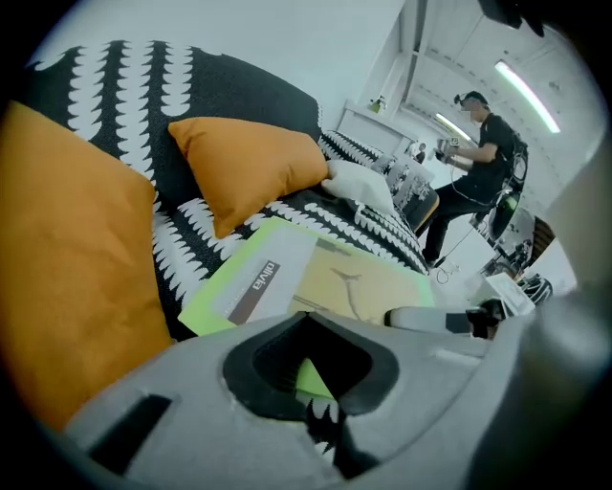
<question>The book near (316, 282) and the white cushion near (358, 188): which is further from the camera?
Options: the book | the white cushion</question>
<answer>the white cushion</answer>
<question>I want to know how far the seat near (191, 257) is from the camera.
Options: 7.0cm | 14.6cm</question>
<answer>14.6cm</answer>
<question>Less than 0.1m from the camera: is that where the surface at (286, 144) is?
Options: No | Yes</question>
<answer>No</answer>
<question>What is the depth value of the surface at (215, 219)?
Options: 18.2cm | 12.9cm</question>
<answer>18.2cm</answer>
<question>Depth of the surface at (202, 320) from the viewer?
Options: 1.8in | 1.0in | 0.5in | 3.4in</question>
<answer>3.4in</answer>
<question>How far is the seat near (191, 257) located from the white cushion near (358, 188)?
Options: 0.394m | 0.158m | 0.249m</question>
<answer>0.394m</answer>
